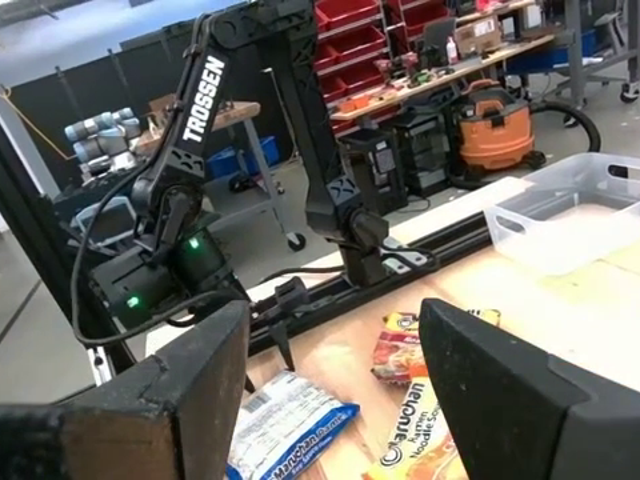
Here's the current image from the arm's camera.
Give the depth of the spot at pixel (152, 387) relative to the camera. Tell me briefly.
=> Roughly 2.4 in from the viewpoint.
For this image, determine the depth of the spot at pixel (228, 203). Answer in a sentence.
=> The depth is 116.4 in.
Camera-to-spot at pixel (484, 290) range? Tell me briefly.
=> Depth: 22.2 in.
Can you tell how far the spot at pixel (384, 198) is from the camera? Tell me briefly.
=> Maybe 114.0 in.
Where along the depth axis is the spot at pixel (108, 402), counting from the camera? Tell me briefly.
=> 2.2 in or so.
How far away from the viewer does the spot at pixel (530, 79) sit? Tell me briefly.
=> 158.2 in, roughly.
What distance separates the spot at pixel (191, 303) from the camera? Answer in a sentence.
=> That's 17.4 in.
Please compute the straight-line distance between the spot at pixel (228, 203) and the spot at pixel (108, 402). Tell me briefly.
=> Close to 117.1 in.
